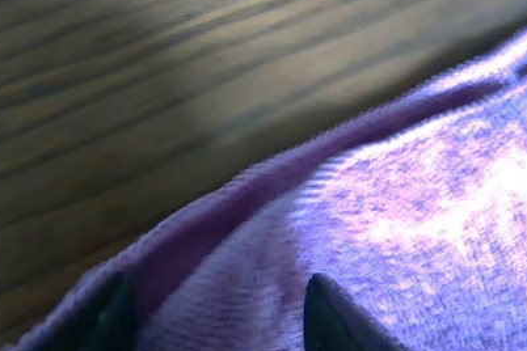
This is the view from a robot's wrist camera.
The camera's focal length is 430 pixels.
The straight-line distance between the gripper tips and the lavender cloth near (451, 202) is seven centimetres.
